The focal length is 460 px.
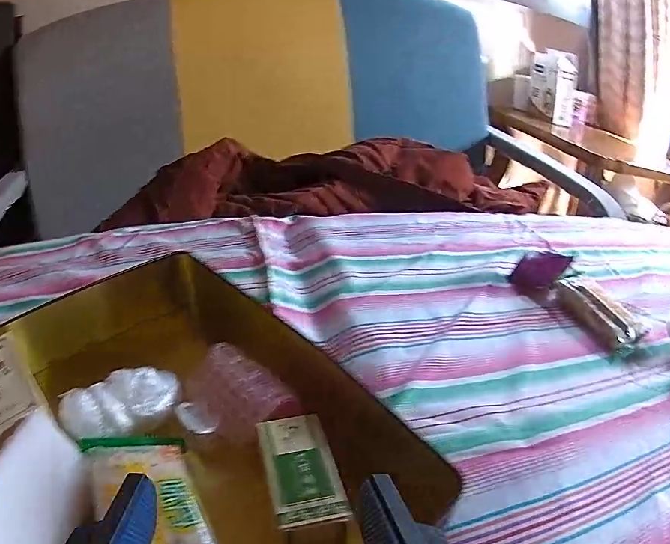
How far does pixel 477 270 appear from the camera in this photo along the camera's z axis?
45.5cm

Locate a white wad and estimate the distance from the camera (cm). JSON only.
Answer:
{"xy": [124, 397], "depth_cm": 23.6}

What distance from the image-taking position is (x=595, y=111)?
1470 millimetres

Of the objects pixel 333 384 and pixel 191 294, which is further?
pixel 191 294

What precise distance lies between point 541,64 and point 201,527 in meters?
1.54

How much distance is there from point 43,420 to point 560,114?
1.50 metres

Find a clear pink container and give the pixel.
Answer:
(235,383)

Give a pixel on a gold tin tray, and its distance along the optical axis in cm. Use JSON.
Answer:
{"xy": [118, 301], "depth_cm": 32.7}

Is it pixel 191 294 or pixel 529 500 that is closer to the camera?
pixel 529 500

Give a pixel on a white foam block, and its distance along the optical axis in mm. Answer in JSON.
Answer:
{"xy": [12, 503], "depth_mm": 151}

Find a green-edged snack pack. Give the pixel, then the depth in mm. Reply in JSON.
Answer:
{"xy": [180, 542], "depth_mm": 166}

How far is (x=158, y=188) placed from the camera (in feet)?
2.04

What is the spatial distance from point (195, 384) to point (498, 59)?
1541 mm

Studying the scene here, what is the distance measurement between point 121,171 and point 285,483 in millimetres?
931

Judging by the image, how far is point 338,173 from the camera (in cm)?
66.3

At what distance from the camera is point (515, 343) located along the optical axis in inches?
14.17

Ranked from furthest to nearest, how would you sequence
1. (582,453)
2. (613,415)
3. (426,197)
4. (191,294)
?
(426,197) > (191,294) > (613,415) > (582,453)

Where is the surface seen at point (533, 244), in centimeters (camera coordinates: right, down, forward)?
(24.6, -4.3, 53.6)

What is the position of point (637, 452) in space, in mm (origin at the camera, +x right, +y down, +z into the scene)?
(223, 112, 260)

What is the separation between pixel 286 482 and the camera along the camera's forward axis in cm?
19.1

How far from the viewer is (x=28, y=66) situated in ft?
2.67

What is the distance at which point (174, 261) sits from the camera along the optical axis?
1.132 feet
